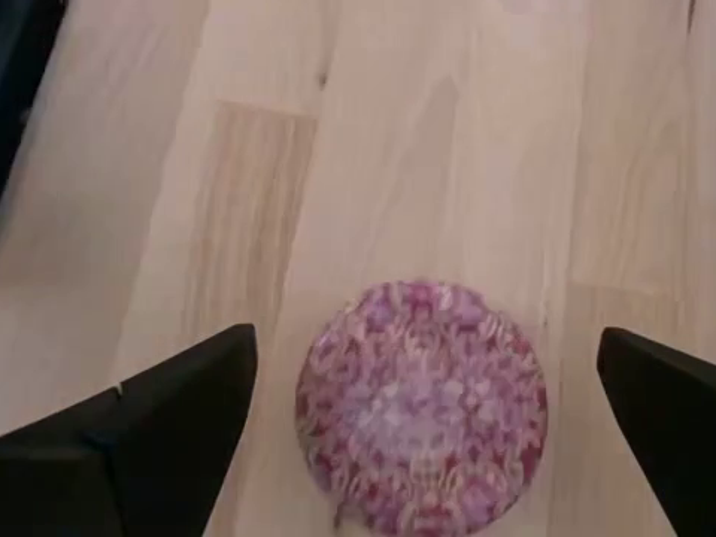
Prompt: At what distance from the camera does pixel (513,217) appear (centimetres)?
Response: I'd say 16.4 centimetres.

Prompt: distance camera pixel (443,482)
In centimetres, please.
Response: 11.0 centimetres.

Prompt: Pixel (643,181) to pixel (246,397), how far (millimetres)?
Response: Around 155 millimetres, point to point.

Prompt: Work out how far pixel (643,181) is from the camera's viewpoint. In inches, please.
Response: Its depth is about 6.6 inches.

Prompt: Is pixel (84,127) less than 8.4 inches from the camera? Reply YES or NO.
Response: YES

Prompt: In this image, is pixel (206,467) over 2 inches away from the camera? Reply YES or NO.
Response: YES

